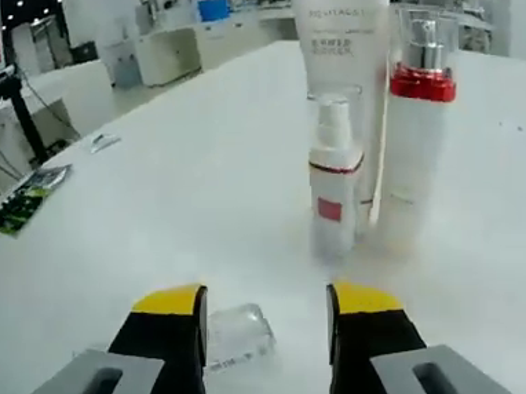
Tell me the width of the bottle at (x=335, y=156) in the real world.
2.8 cm
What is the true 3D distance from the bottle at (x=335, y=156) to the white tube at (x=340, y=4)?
8.4 cm
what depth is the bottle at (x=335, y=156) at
15.5 cm
